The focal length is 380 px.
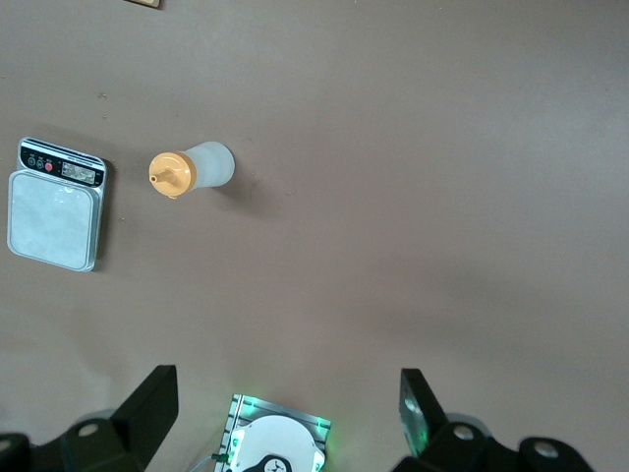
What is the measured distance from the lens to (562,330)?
637mm

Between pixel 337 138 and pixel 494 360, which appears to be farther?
pixel 494 360

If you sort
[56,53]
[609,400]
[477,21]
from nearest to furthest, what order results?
[477,21], [56,53], [609,400]

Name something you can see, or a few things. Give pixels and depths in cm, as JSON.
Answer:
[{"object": "bottle", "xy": [207, 166], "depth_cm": 50.2}]

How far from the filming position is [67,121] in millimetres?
613

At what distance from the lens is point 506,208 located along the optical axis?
59.1 cm

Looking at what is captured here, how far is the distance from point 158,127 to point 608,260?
0.747 metres

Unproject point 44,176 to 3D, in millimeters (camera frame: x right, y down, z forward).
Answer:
(-443, -100, 613)

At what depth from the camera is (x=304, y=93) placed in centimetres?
57.1

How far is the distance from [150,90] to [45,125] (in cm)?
19.3

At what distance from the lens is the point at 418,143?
57.6 cm

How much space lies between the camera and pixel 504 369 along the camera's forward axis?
2.182 ft

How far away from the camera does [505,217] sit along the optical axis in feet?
1.953

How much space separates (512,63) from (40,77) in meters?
0.719

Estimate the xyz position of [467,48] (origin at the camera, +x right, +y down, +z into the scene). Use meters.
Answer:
(0.214, -0.269, 0.536)

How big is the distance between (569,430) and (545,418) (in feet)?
0.163

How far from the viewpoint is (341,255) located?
24.97 inches

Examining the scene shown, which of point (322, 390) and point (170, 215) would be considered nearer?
point (170, 215)
